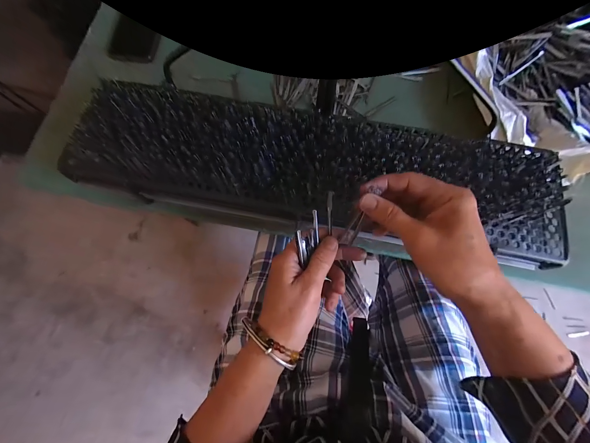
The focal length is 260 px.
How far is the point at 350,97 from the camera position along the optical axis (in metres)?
0.418

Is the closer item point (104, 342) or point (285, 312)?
point (285, 312)

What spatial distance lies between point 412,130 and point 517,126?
169 mm

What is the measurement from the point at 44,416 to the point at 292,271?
1.338m

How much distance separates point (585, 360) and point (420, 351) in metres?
1.053

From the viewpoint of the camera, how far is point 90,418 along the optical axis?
1.012 metres

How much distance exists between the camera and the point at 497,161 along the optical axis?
0.300 m

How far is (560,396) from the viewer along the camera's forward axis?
181mm

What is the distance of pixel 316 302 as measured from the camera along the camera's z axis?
23.8cm

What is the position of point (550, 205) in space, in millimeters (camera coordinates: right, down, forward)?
(292, -18, 298)

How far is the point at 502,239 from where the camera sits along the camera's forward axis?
290mm

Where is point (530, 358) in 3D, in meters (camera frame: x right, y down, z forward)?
(0.168, 0.097, 0.186)

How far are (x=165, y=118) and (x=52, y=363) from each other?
4.029 feet

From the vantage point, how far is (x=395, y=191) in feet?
0.759

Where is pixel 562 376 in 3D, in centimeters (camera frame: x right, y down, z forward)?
(18.4, 10.6, 17.9)

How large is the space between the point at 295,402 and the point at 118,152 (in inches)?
14.51

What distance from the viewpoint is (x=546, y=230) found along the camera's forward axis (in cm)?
29.5

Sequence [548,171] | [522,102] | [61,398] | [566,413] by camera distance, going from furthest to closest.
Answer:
[61,398] → [522,102] → [548,171] → [566,413]

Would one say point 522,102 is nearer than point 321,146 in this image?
No

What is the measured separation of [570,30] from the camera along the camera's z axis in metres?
0.376

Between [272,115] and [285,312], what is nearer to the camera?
[285,312]

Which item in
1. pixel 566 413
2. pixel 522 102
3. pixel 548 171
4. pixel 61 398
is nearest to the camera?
pixel 566 413

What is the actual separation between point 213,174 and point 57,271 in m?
1.626
